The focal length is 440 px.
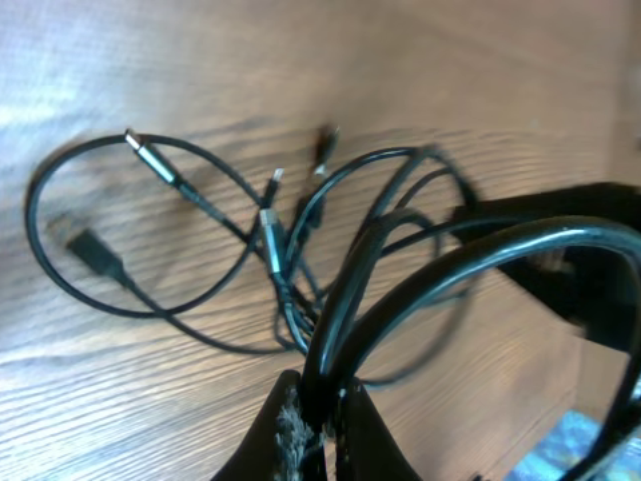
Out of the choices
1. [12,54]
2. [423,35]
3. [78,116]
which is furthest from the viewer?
[423,35]

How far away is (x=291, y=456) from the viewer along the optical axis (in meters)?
0.07

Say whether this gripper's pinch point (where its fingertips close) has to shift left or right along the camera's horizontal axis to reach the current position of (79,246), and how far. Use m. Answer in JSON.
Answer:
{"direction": "left", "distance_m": 0.130}

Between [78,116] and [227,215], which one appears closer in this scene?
[78,116]

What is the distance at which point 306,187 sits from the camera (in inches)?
13.01

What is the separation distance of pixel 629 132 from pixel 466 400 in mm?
592

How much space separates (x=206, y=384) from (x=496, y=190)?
15.96 inches

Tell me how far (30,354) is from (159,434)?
0.10 meters

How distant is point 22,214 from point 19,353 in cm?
7.2

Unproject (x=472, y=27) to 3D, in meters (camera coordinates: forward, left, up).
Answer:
(0.441, -0.156, 0.219)

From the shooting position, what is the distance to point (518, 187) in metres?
0.57

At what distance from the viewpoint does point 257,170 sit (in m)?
0.30

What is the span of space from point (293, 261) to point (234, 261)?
47 mm

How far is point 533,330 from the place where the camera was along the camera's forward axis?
67.8 cm

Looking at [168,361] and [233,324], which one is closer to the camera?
[168,361]

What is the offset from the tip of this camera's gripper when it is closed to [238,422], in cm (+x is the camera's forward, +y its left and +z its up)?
(22.8, 6.2, -10.2)

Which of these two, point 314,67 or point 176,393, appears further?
point 314,67

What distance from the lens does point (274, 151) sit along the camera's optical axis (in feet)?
1.00

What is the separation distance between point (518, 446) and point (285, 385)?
789 millimetres

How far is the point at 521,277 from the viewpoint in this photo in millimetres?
217

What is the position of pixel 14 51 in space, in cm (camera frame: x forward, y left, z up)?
(20.3, 14.3, 8.8)

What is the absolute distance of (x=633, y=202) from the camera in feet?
0.62

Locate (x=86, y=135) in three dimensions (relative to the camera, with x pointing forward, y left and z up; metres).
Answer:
(0.228, 0.123, 0.055)

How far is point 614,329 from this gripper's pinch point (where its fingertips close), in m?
0.15

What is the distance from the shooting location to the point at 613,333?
17.8 cm

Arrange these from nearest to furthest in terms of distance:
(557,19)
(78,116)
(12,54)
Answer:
1. (12,54)
2. (78,116)
3. (557,19)

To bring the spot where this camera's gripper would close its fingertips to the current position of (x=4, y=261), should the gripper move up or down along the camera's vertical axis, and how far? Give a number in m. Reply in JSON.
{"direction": "up", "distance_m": 0.024}
